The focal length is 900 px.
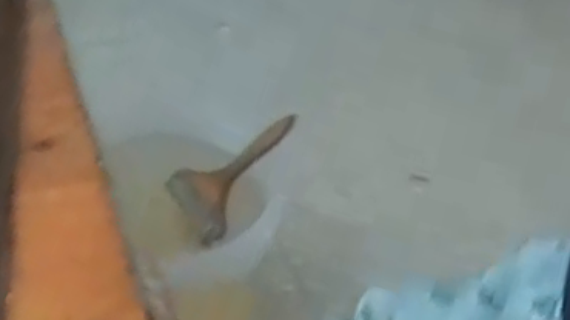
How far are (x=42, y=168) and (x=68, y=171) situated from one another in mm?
18

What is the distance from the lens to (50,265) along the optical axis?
52.2 centimetres

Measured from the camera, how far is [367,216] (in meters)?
1.657

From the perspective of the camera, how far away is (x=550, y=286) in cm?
28.3

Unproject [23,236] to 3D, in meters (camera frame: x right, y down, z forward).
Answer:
(-0.155, 0.045, 0.536)

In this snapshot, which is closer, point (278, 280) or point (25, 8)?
point (25, 8)

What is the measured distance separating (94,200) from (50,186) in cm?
3.3

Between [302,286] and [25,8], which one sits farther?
[302,286]

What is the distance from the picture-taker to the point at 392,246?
1.414 meters

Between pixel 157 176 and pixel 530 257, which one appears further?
pixel 157 176

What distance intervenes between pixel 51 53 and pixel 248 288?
2.459ft

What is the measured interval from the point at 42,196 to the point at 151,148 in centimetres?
69.3

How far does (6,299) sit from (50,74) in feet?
0.629

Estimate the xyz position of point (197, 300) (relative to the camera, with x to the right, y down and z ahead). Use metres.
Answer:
(-0.127, 0.205, 1.327)

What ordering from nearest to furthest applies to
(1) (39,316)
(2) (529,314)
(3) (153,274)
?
(2) (529,314) → (1) (39,316) → (3) (153,274)

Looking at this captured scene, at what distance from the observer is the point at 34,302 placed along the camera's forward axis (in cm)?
50.4

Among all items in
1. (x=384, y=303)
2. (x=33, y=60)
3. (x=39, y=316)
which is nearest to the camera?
(x=384, y=303)

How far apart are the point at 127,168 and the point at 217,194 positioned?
0.642 ft

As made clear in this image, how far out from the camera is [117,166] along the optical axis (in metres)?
1.258

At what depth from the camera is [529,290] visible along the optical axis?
0.289 m

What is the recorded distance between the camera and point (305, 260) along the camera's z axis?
134.4 centimetres

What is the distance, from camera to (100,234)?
0.549 meters

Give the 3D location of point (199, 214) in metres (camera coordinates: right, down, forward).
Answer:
(-0.106, 0.068, 1.123)
